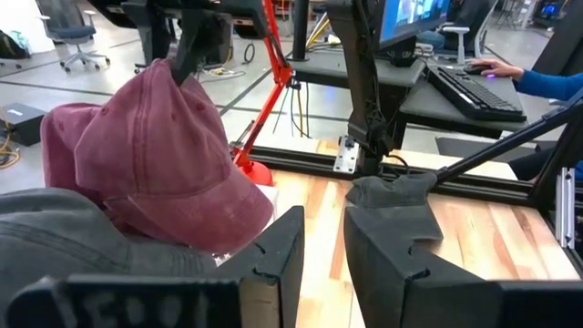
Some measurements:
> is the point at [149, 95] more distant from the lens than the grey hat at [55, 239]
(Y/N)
Y
